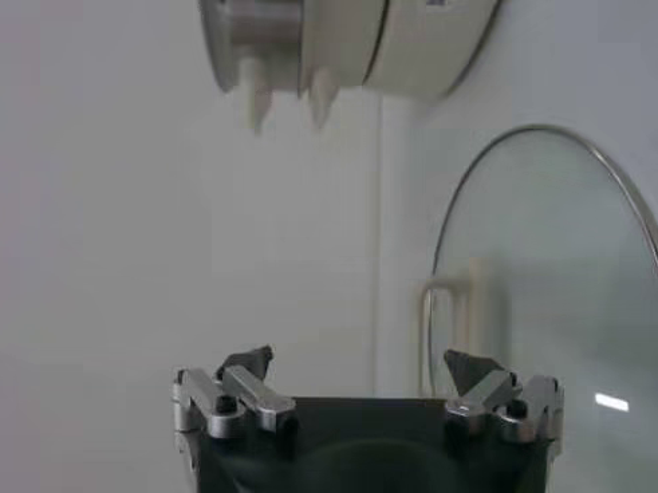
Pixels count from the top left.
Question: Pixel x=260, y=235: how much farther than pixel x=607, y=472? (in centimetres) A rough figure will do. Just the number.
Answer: 49

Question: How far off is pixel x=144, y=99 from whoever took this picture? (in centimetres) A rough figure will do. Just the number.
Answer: 69

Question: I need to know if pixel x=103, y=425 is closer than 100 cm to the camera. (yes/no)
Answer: Yes.

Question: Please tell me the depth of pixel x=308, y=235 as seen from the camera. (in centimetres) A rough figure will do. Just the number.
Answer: 71

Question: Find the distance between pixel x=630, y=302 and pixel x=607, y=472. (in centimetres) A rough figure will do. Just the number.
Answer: 9

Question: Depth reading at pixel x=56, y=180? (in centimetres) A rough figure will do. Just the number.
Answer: 67

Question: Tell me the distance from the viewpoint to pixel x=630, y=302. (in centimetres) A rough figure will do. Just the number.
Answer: 20

